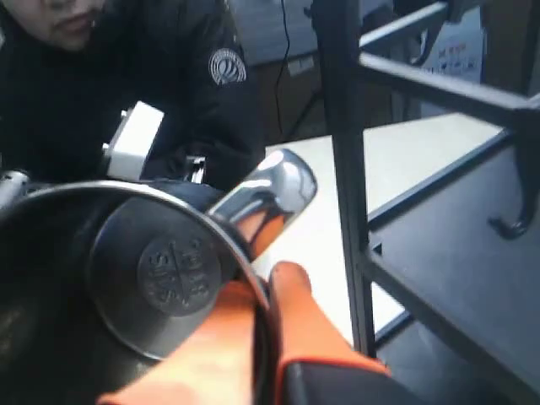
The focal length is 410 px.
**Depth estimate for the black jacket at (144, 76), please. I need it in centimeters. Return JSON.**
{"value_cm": 69.2}

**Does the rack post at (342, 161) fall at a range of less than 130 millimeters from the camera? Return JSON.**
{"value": false}

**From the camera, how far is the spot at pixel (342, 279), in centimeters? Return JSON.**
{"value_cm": 52.5}

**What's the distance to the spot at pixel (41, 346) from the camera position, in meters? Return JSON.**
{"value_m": 0.127}

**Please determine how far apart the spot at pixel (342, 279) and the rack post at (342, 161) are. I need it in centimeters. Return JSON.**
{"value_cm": 28.3}

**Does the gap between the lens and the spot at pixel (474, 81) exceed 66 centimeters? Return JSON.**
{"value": true}

